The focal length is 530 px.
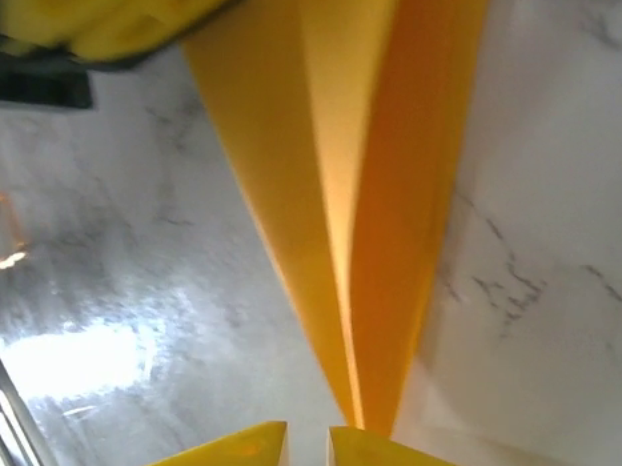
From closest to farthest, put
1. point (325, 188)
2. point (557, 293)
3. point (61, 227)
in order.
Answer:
point (557, 293), point (325, 188), point (61, 227)

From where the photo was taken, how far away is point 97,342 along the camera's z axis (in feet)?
0.640

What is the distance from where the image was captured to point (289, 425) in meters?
0.126

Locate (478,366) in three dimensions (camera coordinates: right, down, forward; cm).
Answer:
(2.9, 2.3, 8.9)

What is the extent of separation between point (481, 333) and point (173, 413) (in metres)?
0.113

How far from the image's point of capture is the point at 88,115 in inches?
6.79

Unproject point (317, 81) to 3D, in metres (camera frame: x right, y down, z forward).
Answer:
(0.001, -0.028, 0.098)

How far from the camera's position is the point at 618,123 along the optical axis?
70 mm

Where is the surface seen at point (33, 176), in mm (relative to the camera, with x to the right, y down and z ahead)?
(-114, -23, 214)

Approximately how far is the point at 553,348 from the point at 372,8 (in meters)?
0.061

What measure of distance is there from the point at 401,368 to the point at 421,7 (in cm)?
6.2

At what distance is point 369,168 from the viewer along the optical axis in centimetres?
9.1

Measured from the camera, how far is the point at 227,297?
136 mm

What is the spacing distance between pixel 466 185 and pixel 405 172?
10mm

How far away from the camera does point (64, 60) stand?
0.311 feet

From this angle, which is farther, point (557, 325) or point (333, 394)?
point (333, 394)

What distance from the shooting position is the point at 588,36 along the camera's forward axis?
7.1cm

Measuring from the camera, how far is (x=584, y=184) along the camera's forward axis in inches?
2.91

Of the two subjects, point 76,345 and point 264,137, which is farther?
point 76,345

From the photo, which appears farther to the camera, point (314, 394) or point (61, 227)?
point (61, 227)

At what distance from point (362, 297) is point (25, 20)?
69 millimetres

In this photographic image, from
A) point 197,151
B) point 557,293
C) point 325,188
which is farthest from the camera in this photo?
point 197,151

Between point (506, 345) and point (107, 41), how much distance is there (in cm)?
8.8
